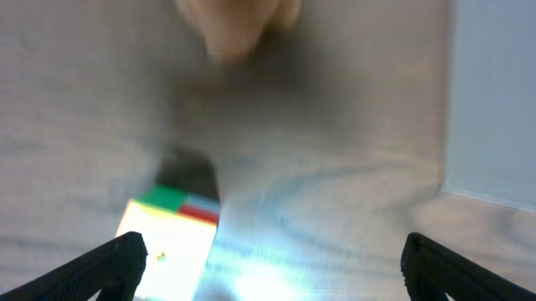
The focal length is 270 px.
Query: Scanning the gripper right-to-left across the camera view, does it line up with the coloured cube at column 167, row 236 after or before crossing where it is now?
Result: after
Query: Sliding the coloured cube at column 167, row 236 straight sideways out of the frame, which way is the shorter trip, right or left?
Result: left
